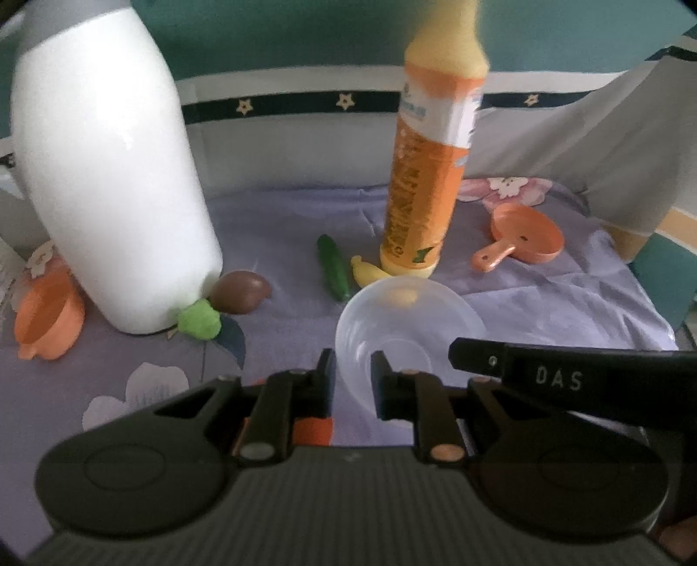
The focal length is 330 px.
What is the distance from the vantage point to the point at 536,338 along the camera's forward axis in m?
0.255

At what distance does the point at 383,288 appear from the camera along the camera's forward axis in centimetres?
18.4

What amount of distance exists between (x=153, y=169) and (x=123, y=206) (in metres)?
0.032

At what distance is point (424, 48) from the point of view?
0.156 metres

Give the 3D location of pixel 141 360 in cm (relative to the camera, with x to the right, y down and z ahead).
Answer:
(-18.2, 7.2, 23.1)

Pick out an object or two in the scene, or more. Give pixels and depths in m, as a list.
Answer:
- tall detergent bottle (429, 183): 0.215 m
- big smooth flask (113, 174): 0.156 m

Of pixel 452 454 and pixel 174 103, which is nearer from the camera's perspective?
pixel 452 454

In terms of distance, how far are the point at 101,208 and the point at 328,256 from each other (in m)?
0.201

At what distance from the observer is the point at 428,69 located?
0.160 m

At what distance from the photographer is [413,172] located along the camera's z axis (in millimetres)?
215

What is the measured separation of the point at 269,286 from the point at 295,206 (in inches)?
4.24

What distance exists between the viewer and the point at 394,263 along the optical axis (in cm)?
28.2

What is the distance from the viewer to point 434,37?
0.150 meters

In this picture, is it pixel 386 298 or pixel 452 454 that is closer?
pixel 452 454

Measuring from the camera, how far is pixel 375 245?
31.6cm

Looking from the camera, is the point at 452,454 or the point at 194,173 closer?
the point at 452,454

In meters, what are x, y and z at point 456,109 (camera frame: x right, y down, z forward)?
(0.065, -0.104, 0.172)

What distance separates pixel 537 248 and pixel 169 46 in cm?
42.1
